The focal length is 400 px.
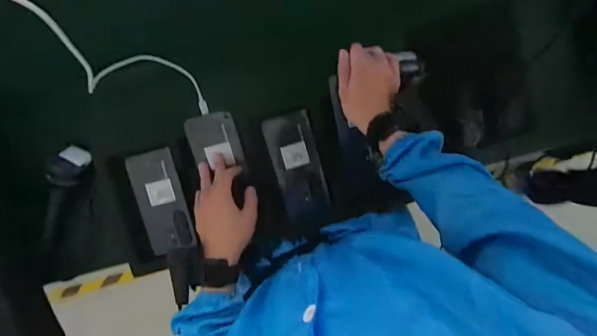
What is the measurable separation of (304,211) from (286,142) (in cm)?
11.7

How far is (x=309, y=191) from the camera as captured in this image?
2.142 feet

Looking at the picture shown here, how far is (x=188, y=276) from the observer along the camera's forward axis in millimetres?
530

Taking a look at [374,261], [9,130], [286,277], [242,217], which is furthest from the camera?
[9,130]

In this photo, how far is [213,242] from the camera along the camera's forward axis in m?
0.519

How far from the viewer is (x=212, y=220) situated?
1.757 ft

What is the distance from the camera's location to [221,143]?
625 mm

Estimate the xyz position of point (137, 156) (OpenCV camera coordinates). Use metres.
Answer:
(-0.256, -0.019, 0.633)

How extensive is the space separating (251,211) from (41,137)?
17.24 inches

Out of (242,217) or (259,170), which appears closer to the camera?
(242,217)

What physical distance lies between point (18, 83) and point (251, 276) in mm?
516

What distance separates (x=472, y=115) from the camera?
73.2 centimetres

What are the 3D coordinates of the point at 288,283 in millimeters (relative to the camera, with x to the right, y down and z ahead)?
(-12, 139, 477)

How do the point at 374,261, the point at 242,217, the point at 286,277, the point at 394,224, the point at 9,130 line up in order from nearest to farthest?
the point at 374,261, the point at 286,277, the point at 242,217, the point at 394,224, the point at 9,130

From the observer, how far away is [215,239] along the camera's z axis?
1.708ft

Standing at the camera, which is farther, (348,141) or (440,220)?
(348,141)

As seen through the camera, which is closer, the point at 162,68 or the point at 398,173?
the point at 398,173

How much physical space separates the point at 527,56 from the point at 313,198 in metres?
0.514

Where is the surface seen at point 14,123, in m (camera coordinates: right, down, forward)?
(-0.486, -0.076, 0.682)

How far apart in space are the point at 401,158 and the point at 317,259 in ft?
0.551

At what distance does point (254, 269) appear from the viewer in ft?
2.082

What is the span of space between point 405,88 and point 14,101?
66.9 centimetres

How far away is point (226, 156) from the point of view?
62.9 centimetres
